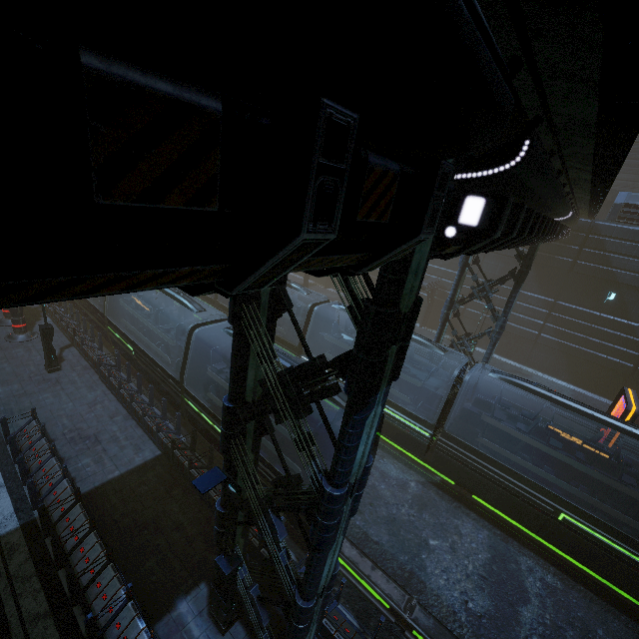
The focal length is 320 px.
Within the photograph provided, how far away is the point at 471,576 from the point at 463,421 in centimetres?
623

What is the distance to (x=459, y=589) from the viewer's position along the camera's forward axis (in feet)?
36.6

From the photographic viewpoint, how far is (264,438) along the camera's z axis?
36.6 feet

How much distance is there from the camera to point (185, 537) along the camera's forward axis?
1016 cm

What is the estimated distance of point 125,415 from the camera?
14398 millimetres

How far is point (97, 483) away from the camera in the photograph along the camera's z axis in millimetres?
11289

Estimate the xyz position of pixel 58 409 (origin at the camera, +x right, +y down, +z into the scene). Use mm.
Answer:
(-11485, 3975, 14055)

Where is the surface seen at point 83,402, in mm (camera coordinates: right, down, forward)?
(-10849, 3830, 14680)

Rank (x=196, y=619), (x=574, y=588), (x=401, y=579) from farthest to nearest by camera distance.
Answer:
(x=574, y=588) → (x=401, y=579) → (x=196, y=619)

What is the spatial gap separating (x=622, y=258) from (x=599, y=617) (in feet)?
69.6

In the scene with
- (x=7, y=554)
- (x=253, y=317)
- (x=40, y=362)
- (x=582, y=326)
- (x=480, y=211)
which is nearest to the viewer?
(x=480, y=211)

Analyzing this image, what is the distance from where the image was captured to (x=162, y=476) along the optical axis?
1196 centimetres

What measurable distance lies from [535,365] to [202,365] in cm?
2637

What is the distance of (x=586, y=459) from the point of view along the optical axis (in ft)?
37.2

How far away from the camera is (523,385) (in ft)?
41.1

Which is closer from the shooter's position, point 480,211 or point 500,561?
point 480,211

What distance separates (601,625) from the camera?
35.7 ft

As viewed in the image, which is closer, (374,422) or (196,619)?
(374,422)

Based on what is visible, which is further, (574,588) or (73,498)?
(574,588)

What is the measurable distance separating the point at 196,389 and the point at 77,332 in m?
10.3

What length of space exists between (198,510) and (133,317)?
12804 mm

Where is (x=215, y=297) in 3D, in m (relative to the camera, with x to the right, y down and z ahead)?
(-7.48, -1.61, 22.91)

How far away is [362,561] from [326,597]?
15.2 feet
